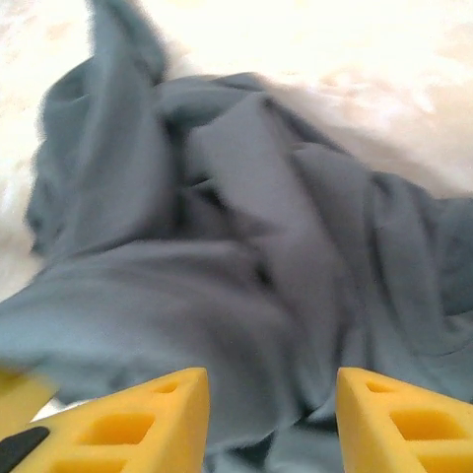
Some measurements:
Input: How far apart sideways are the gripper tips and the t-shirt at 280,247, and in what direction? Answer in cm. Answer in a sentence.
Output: Measured sideways from the fingers, the position of the t-shirt at 280,247 is 0.4 centimeters right.
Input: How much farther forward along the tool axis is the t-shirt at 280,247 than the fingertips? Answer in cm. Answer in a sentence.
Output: The remaining forward travel before the fingers are even with the t-shirt at 280,247 is 7.7 centimeters.
